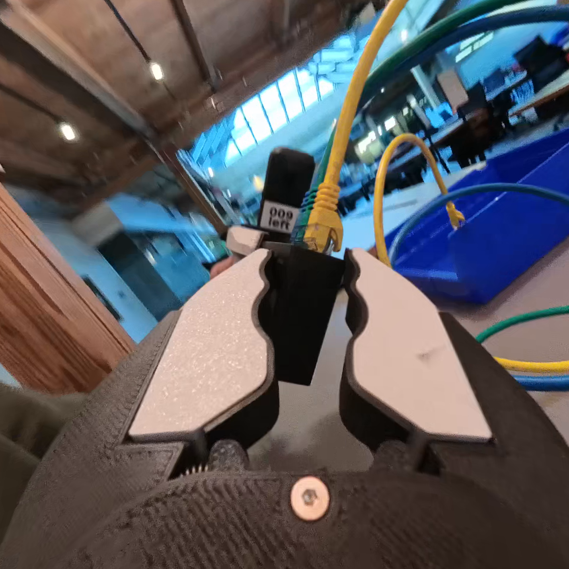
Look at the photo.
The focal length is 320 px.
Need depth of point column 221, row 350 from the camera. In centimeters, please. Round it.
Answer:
8
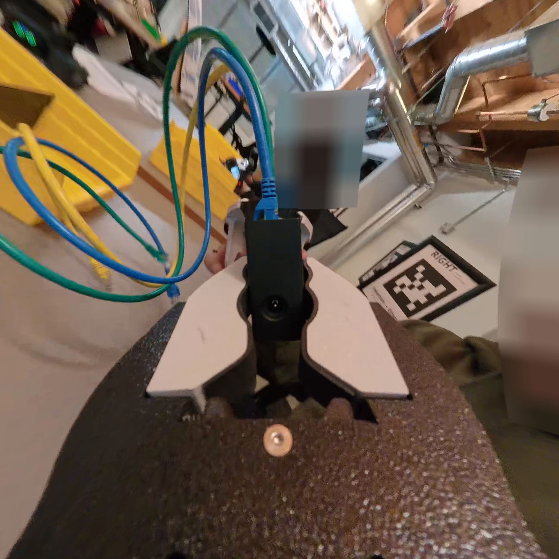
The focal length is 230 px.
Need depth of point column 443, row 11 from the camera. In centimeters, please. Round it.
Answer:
235
